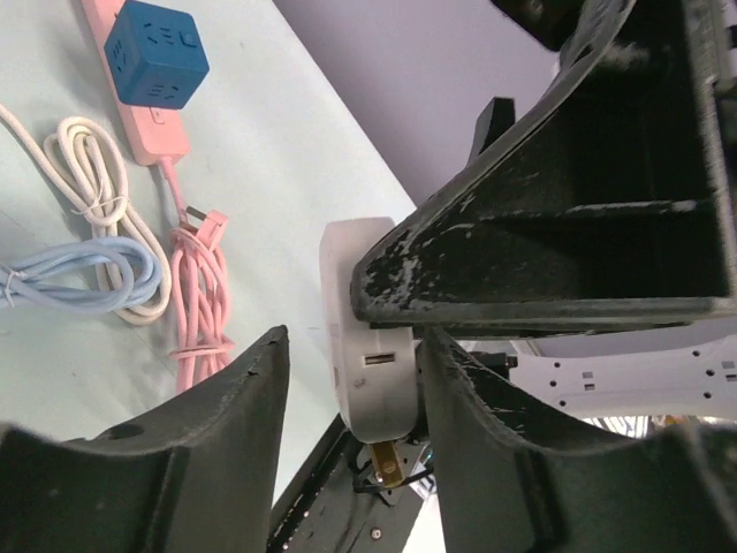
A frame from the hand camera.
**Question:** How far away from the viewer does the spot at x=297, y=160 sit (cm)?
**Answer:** It's 58 centimeters away.

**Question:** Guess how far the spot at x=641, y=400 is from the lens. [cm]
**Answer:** Somewhere near 41 centimeters.

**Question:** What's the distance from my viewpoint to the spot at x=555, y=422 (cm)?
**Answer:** It's 8 centimeters away.

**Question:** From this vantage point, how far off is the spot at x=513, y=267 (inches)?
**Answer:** It's about 4 inches away.

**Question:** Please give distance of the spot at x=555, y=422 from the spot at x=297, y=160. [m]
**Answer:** I'd say 0.54 meters.

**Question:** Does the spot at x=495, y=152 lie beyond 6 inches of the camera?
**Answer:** No

